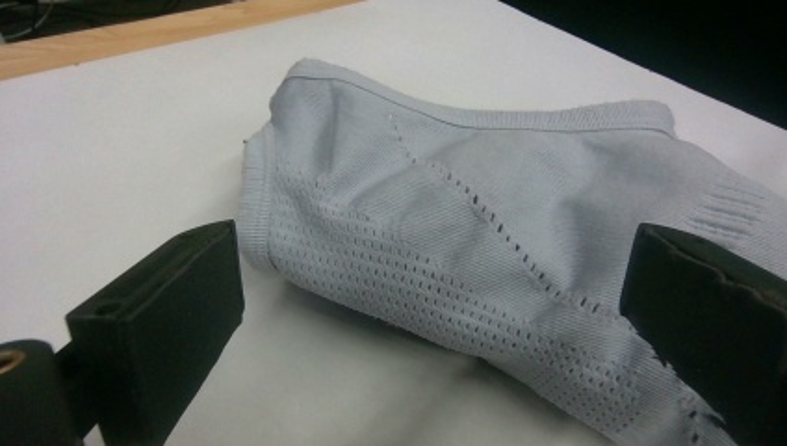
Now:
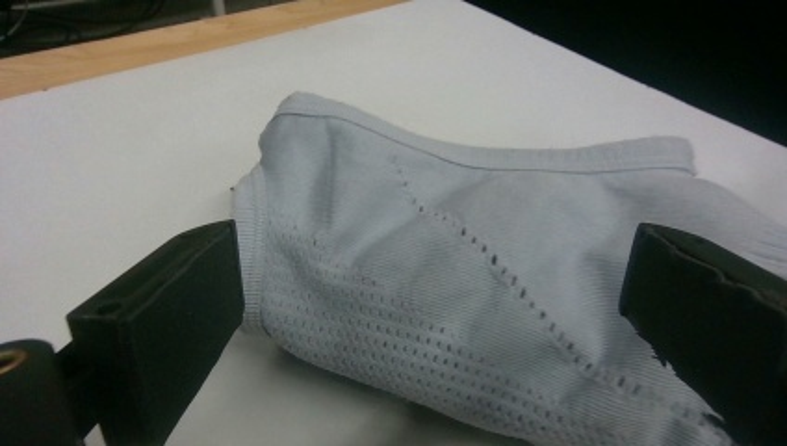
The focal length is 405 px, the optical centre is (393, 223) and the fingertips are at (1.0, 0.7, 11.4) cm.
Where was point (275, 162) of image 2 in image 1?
[283, 118]
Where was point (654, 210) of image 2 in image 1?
[627, 163]
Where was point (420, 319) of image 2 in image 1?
[407, 250]
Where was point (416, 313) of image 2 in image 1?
[404, 244]
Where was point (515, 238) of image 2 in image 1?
[495, 182]
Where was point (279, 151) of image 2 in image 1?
[287, 109]
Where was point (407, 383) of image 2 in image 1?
[395, 307]
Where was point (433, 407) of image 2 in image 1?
[417, 330]
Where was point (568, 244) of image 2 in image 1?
[546, 191]
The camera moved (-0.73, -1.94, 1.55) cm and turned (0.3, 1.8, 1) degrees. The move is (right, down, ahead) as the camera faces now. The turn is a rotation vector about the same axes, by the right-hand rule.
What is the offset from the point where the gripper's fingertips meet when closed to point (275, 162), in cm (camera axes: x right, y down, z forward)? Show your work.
Same point in image 1: (283, 118)
Lens distortion: small
With the camera's turn undone = (283, 118) rotated by (-0.3, -1.8, -1) degrees = (268, 121)
Parallax in y = 121 − 162 = -41 px
Pixels from centre = 121 − 223 = -102 px
Depth = (focal length × move down − pixels from centre × move ahead) ÷ parallax = (405 × (-1.94) − (-102) × 1.55) ÷ (-41) = (-785.7 − (-158.1)) ÷ (-41) = -627.6 ÷ (-41) = 15.3 cm
Right of the camera = (x − centre x) × depth ÷ focal length = (275 − 393) × 15.3 ÷ 405 = -4.5 cm
Down from the camera = (y − centre y) × depth ÷ focal length = (162 − 223) × 15.3 ÷ 405 = -2.3 cm
Offset = (right, down, depth) − fingertips = (-4.5, -2.3, 15.3) − (1.0, 0.7, 11.4) = (-5.5, -3.0, 3.9) cm
If I closed now, would that point be between the fingertips? no
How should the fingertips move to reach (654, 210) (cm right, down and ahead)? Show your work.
Same point in image 1: (627, 163)
Lens distortion: small
With the camera's turn undone = (627, 163) rotated by (-0.3, -1.8, -1) degrees = (609, 162)
Parallax in y = 162 − 210 = -48 px
Pixels from centre = 162 − 223 = -61 px
Depth = (focal length × move down − pixels from centre × move ahead) ÷ parallax = (405 × (-1.94) − (-61) × 1.55) ÷ (-48) = (-785.7 − (-94.55)) ÷ (-48) = -691.15 ÷ (-48) = 14.4 cm
Right of the camera = (x − centre x) × depth ÷ focal length = (654 − 393) × 14.4 ÷ 405 = 9.3 cm
Down from the camera = (y − centre y) × depth ÷ focal length = (210 − 223) × 14.4 ÷ 405 = -0.5 cm
Offset = (right, down, depth) − fingertips = (9.3, -0.5, 14.4) − (1.0, 0.7, 11.4) = (8.3, -1.2, 3.0) cm
If I closed now, would that point be between the fingertips? no
